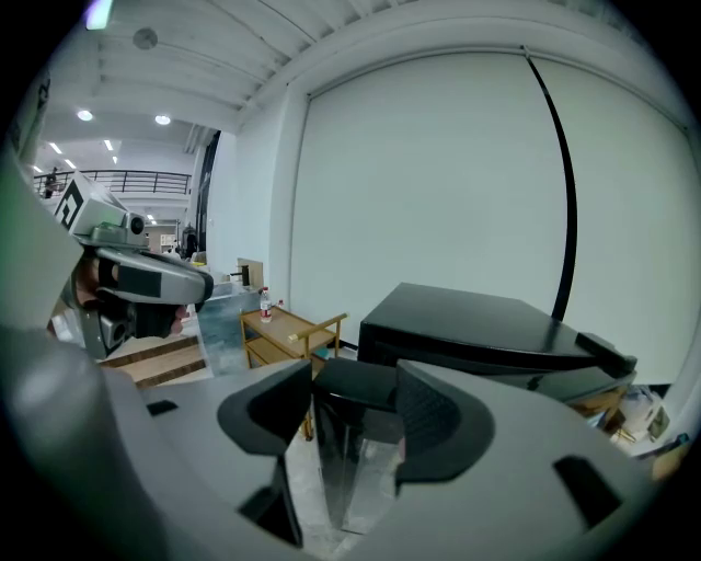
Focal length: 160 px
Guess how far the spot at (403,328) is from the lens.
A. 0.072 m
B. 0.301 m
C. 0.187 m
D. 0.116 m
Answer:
C
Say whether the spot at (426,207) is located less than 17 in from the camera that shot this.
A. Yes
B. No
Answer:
B
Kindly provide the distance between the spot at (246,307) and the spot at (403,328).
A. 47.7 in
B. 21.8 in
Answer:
A
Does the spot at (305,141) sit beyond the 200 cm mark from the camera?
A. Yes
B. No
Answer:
B
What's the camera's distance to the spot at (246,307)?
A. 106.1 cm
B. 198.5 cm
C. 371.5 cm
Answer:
A
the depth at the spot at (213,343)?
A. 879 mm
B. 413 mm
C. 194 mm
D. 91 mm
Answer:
A
